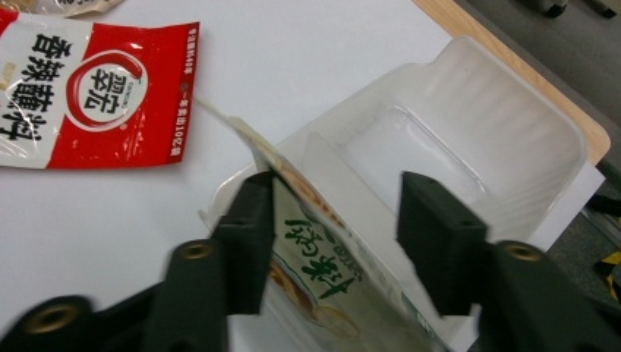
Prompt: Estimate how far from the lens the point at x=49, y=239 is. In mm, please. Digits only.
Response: 217

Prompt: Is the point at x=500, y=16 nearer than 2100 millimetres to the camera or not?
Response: yes

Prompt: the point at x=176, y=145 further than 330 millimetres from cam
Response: no

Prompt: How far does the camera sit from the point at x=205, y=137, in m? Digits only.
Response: 0.271

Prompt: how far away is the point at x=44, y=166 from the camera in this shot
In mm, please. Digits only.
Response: 234

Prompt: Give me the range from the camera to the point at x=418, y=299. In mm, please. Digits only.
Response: 242

